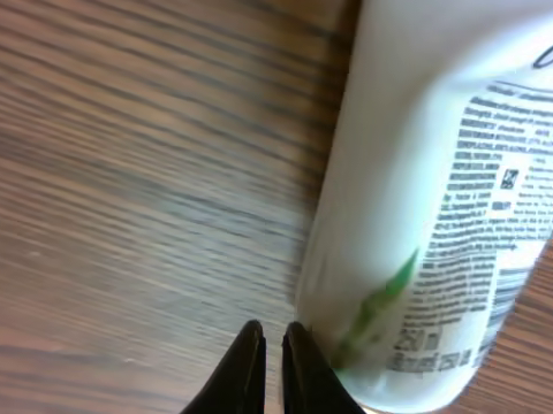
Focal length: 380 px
Of the spot at pixel (151,114) and the spot at pixel (423,68), the one sitting further away is the spot at pixel (151,114).
Relative to the camera, the spot at pixel (513,21) sits at a depth of 83 millimeters.
From the viewpoint of this photo, the white tube located at (448,196) is 92 millimeters away.
The spot at pixel (312,101) is at a depth of 104 millimeters.
The 3D distance between the white tube located at (448,196) and the spot at pixel (430,258) comes to 16 millimeters.
The spot at pixel (429,323) sits 96 millimeters from the camera.
The estimated depth of the spot at pixel (430,258) from the camera is 95 millimeters.
From the viewpoint of this photo, the spot at pixel (78,63) is 104 millimeters away.
